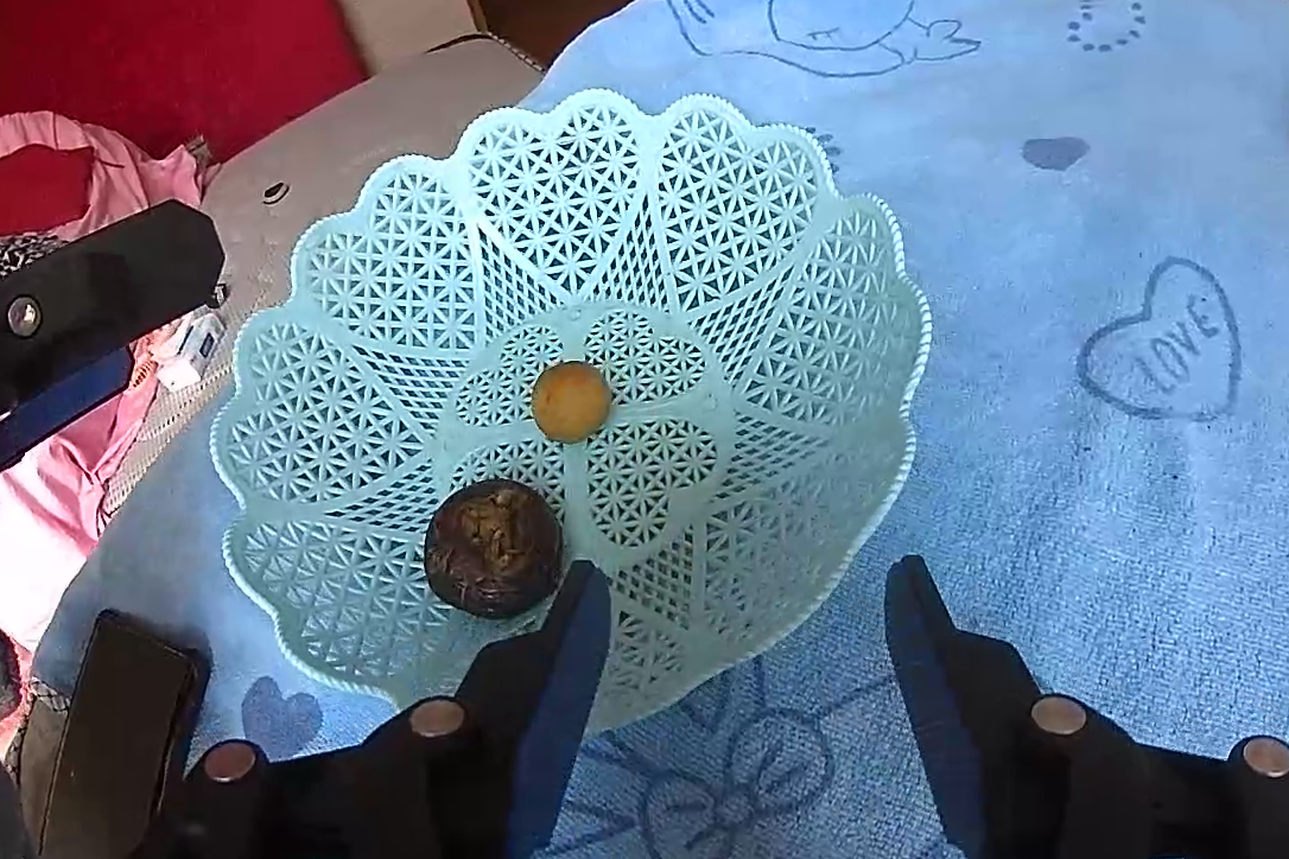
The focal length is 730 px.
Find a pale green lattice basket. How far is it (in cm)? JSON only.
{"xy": [470, 226], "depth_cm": 25.6}
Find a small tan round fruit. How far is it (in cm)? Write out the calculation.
Pixel: (571, 400)
Edges: (531, 402), (613, 402)
Apparent size = 613 - 531 = 82 px
Physical size ≈ 2.6 cm
Depth = focal length · physical size / apparent size = 730 · 2.6 / 82 = 23.1 cm
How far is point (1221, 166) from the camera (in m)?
0.274
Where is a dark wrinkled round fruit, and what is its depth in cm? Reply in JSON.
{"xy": [494, 548], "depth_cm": 18.5}
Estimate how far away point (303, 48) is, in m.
2.438
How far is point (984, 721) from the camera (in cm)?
7.8
